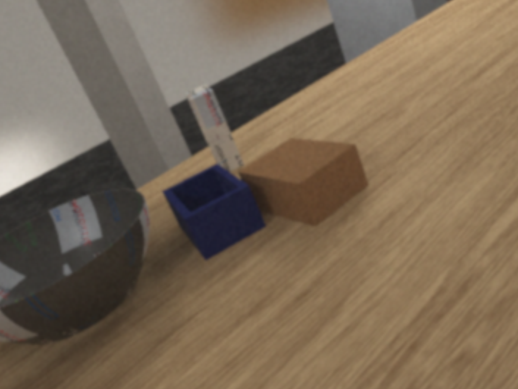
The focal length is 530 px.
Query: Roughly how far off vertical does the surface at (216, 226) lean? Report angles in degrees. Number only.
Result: 0
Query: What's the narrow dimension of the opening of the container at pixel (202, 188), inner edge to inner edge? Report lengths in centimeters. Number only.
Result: 4.6
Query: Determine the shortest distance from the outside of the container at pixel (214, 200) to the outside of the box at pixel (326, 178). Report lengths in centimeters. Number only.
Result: 0.5
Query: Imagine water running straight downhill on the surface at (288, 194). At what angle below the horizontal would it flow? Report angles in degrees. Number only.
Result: 90
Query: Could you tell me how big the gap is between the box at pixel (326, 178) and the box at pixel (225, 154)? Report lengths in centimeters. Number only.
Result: 11.0
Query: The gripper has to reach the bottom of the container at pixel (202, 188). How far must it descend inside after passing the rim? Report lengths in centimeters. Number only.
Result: 3.6
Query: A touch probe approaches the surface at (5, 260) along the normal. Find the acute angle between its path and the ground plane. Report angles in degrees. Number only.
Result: 22
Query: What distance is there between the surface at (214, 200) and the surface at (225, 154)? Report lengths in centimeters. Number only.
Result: 17.5
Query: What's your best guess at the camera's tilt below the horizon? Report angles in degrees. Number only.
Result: 23
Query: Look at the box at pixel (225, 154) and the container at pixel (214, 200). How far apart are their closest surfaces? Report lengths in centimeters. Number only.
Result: 8.2
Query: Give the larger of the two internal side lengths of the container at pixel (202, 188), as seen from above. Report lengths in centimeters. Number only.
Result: 7.6
